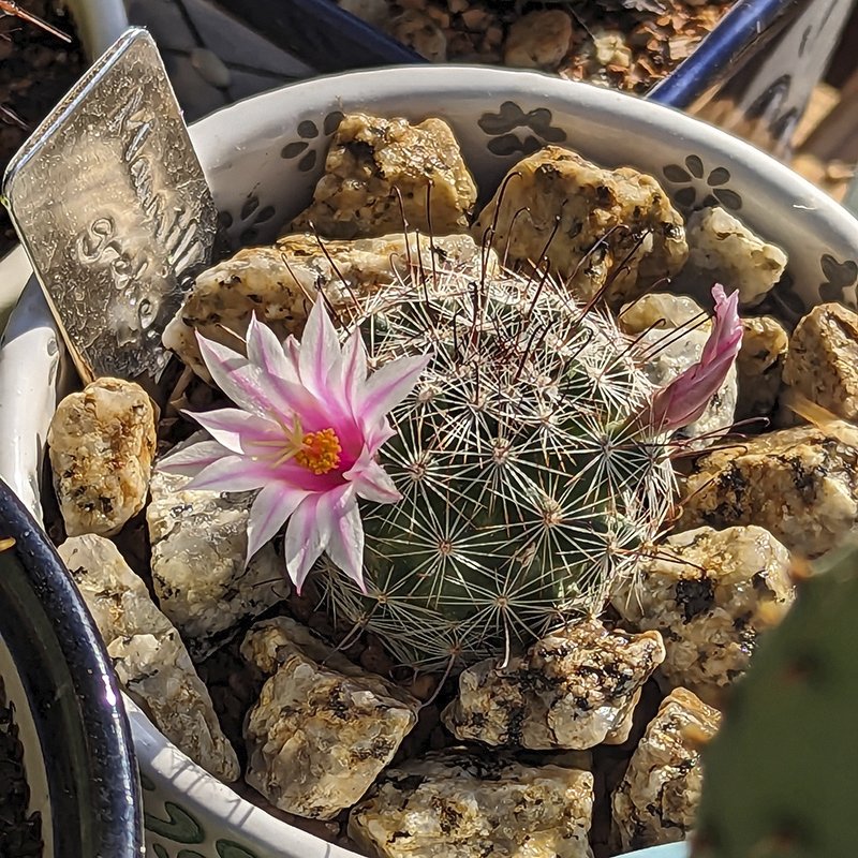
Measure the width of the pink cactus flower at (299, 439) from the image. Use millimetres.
31 millimetres.
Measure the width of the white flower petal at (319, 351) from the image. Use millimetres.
4 millimetres.
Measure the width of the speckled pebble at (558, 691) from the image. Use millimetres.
13 millimetres.
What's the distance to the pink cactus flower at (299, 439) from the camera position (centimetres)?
19.3 centimetres.
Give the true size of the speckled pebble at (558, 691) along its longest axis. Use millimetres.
26 millimetres.
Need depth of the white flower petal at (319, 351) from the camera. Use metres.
0.192 metres.
